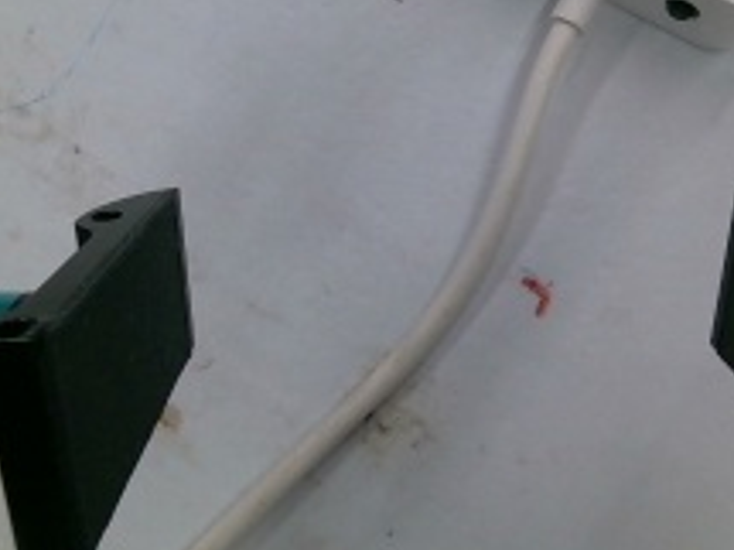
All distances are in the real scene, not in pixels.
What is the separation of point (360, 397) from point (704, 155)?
0.116m

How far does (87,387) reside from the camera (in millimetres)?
79

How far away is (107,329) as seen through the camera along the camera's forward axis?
8.4cm

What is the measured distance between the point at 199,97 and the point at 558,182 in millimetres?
106

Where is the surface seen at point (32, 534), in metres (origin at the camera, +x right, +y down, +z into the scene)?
(-0.034, 0.026, 0.077)

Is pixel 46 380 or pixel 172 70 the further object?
pixel 172 70

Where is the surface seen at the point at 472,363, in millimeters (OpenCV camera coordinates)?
(29, 24, 205)

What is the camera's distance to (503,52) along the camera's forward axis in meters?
0.206

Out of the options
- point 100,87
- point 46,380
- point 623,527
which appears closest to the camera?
point 46,380

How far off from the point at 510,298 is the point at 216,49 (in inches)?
4.40

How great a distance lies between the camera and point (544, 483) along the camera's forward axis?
0.202 metres

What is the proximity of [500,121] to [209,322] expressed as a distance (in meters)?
0.100

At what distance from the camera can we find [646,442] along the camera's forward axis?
200 mm

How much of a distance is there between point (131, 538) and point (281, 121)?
0.125 metres

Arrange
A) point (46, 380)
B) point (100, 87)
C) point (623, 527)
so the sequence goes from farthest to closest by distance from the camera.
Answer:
1. point (100, 87)
2. point (623, 527)
3. point (46, 380)

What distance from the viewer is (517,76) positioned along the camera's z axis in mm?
205

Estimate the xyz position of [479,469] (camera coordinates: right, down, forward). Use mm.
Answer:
(31, 53, 204)

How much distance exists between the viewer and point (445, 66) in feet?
0.683

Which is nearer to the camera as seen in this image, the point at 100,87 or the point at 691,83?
the point at 691,83

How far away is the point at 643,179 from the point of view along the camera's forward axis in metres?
0.201

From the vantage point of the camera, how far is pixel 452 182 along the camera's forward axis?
20.7 cm

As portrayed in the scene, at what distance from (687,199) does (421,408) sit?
93 mm
